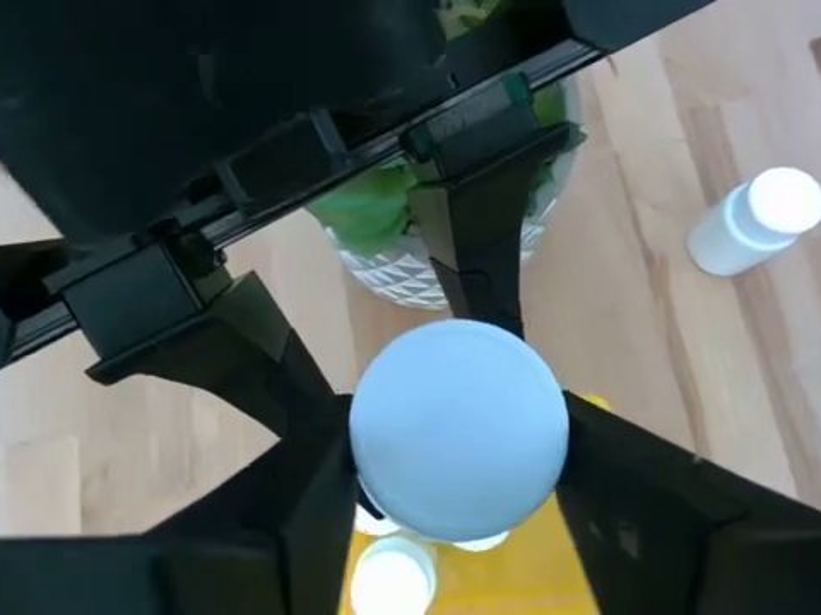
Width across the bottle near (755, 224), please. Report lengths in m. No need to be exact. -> About 0.04 meters across.
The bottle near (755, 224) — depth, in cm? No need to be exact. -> The bottle near (755, 224) sits about 28 centimeters away.
